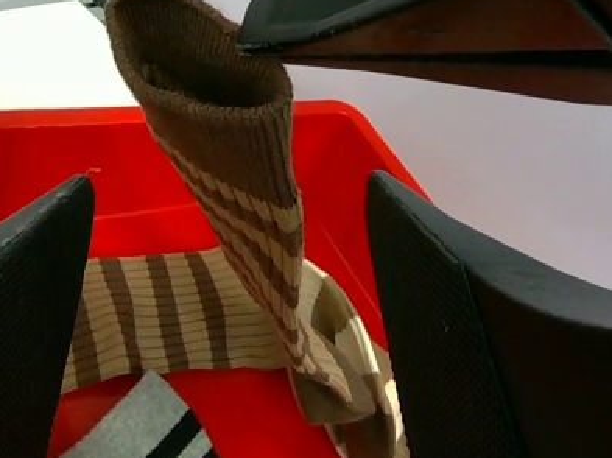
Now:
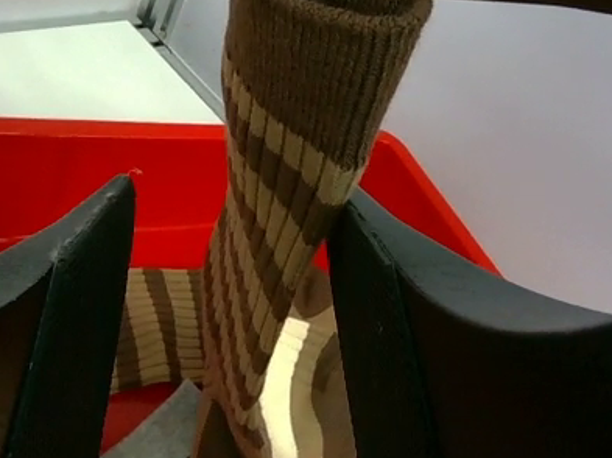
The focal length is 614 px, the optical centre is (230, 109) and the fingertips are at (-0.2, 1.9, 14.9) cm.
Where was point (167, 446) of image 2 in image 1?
[131, 440]
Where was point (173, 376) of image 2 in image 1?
[134, 368]
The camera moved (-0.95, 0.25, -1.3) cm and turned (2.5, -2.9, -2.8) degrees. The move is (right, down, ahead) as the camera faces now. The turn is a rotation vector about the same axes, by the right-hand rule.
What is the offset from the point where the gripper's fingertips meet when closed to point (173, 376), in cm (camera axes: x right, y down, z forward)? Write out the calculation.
Match in image 1: (134, 368)
Lens distortion: small
Without the rotation = (134, 368) rotated by (-2.5, 2.9, 2.8) degrees = (151, 394)
Parallax in x = 151 - 173 = -22 px
Pixels from centre = 151 - 230 = -79 px
Depth = (focal length * move right - pixels from centre * move ahead) / parallax = (614 * (-0.95) - (-79) * (-1.3)) / (-22) = (-583.3 - 102.7) / (-22) = -686 / (-22) = 31.2 cm
Right of the camera = (x - centre x) * depth / focal length = (173 - 230) * 31.2 / 614 = -2.9 cm
Down from the camera = (y - centre y) * depth / focal length = (376 - 109) * 31.2 / 614 = 13.6 cm
From the fingertips = (right, down, depth) - fingertips = (-2.9, 13.6, 31.2) - (-0.2, 1.9, 14.9) = (-2.7, 11.7, 16.3) cm
Would closing now pinch that exact spot? no
